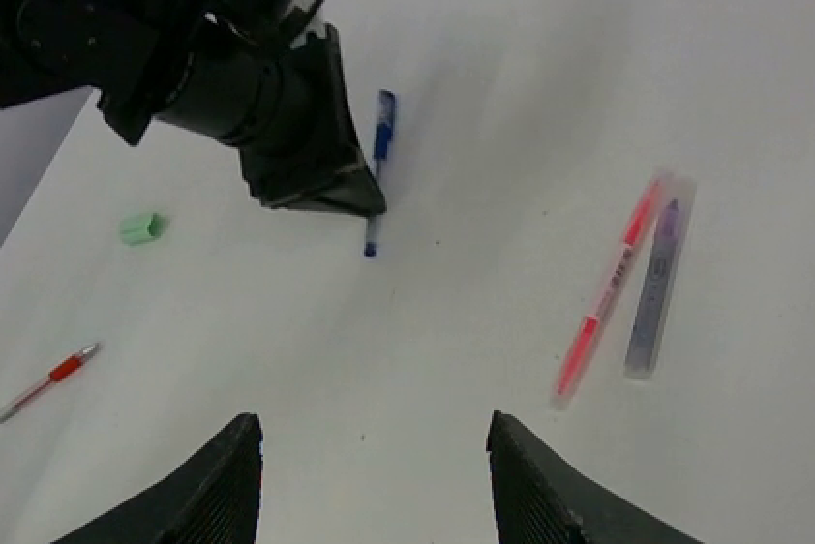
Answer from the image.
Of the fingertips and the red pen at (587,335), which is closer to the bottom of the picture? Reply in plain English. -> The fingertips are closer to the bottom edge than the red pen at (587,335).
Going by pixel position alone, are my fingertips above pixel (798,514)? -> Yes.
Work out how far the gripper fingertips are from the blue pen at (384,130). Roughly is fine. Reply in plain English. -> Roughly 45 cm.
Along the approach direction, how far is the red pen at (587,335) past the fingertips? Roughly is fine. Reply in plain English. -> Something like 18 cm.
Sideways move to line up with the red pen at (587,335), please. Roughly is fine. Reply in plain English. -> Looks like 11 cm to the right.
